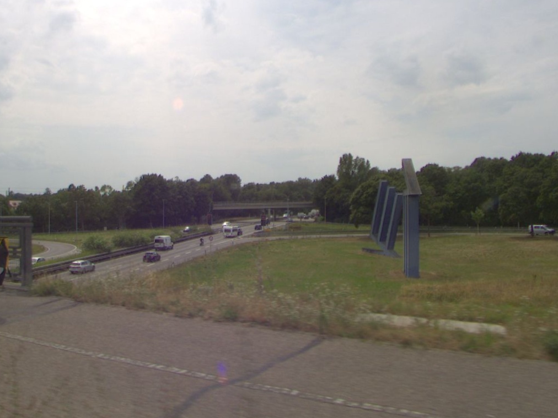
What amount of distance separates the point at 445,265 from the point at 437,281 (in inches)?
660

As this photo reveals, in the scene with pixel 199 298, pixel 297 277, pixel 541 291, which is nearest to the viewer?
pixel 199 298

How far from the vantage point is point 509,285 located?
170ft

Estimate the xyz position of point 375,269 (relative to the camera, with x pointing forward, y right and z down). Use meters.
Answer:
(77.40, 12.81, 7.91)

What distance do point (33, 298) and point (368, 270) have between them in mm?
69787

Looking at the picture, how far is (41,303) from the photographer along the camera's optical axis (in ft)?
22.7

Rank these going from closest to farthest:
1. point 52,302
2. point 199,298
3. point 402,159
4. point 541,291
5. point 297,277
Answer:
point 52,302 < point 199,298 < point 541,291 < point 297,277 < point 402,159

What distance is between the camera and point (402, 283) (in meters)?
63.6

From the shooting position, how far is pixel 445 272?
73.7 meters

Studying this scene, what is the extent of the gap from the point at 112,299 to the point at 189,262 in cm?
7256

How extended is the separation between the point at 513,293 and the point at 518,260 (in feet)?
127

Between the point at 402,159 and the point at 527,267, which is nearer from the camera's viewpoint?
the point at 527,267

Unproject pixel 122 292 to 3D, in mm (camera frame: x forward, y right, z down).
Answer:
(7646, -2291, 1171)

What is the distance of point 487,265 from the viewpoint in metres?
78.0

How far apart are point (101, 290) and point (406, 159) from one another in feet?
235

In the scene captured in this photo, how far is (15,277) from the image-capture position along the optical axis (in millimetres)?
6114

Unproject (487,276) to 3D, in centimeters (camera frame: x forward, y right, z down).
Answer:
(6664, 2329, 740)

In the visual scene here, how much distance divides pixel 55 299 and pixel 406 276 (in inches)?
2619

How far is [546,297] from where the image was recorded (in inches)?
1515

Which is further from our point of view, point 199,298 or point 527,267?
point 527,267

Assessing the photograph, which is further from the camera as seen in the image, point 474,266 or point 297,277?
point 474,266

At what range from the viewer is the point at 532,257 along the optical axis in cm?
8116

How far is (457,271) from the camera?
73906 mm
